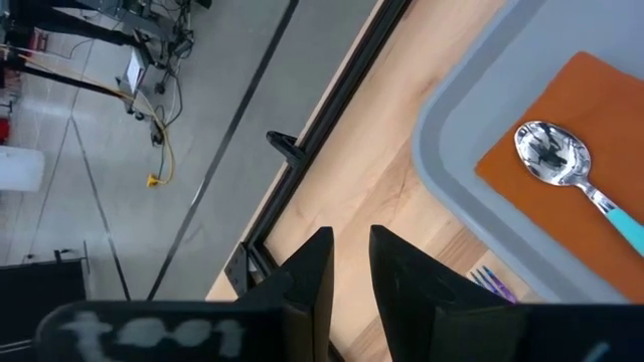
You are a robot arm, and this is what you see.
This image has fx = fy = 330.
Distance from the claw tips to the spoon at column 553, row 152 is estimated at 0.204 meters.
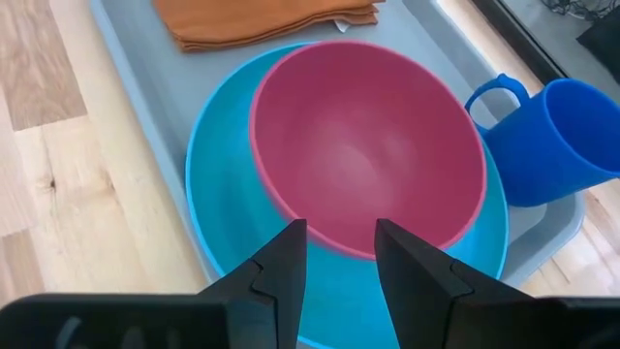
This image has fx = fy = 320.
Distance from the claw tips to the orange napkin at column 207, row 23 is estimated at 0.270 meters.
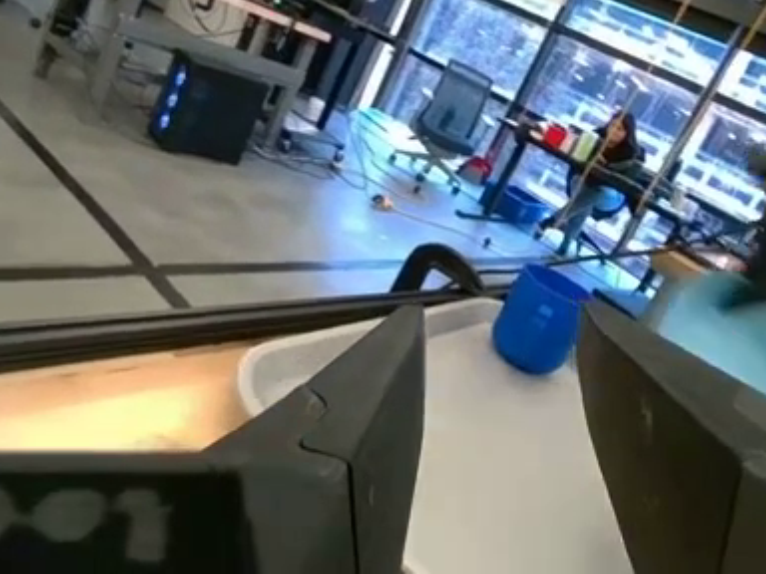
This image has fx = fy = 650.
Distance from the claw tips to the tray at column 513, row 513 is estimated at 0.370 meters.
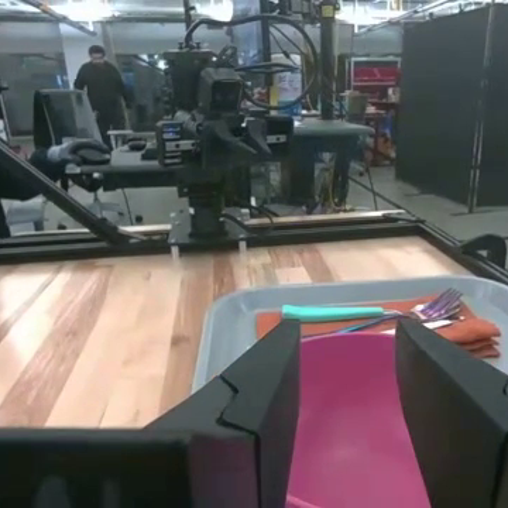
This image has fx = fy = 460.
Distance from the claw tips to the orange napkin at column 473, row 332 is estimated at 0.381 meters.
